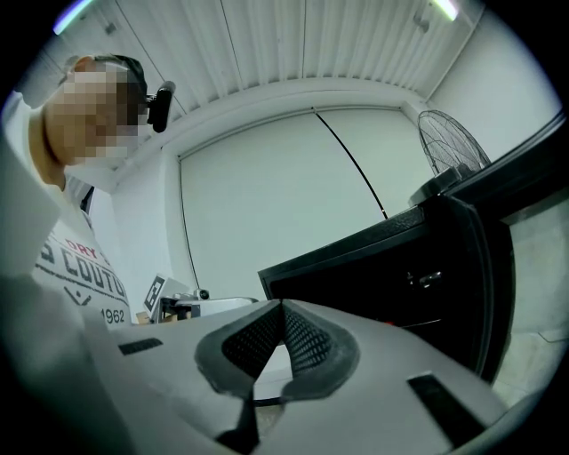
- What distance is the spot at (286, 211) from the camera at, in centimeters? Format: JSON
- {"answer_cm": 104.6}
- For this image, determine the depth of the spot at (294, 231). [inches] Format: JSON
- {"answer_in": 39.6}
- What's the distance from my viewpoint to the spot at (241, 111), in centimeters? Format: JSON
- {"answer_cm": 112.2}
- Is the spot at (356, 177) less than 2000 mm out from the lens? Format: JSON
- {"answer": true}
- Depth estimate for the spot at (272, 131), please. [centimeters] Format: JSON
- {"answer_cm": 126.5}
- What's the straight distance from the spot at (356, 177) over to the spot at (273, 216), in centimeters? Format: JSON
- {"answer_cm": 83.1}
